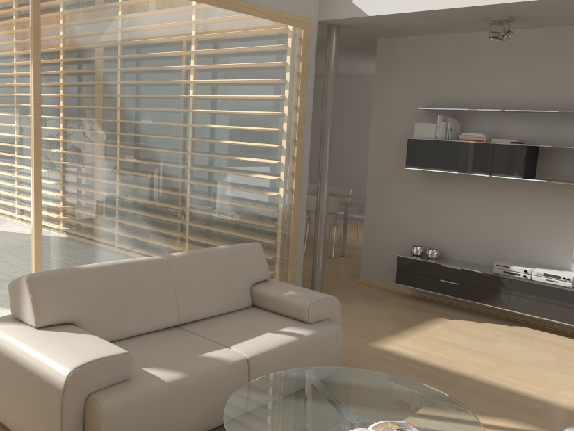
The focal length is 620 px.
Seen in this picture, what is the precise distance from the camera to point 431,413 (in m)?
2.92

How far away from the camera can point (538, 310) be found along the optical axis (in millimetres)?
5438

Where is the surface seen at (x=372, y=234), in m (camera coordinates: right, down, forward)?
(0.96, 0.21, 6.90)

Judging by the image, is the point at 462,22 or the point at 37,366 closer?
the point at 37,366

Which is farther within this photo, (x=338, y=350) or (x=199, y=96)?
(x=199, y=96)

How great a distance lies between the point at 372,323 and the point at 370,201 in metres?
1.80

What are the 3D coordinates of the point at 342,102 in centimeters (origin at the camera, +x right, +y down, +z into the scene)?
(105, -214, 1171)

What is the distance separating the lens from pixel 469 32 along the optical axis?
5999mm

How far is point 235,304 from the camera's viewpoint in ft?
13.7

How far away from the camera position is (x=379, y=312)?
5863 millimetres

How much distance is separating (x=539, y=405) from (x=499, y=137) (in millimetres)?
2778

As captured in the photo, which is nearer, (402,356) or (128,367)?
(128,367)

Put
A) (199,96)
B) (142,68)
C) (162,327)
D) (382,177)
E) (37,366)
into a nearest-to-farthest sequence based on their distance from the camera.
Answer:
(37,366)
(162,327)
(142,68)
(199,96)
(382,177)

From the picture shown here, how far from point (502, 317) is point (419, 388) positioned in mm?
3055

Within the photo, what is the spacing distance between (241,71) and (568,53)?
287 cm

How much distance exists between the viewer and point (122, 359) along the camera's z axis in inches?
115

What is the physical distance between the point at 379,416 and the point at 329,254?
572cm

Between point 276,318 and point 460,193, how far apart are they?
2900 millimetres

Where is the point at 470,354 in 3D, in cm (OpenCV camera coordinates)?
(145, 110, 484)

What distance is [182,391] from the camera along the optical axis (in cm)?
305

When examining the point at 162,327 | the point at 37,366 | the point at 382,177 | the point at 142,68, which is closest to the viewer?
the point at 37,366

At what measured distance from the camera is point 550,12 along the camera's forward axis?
4.89 metres

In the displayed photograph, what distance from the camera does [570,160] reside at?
18.0ft
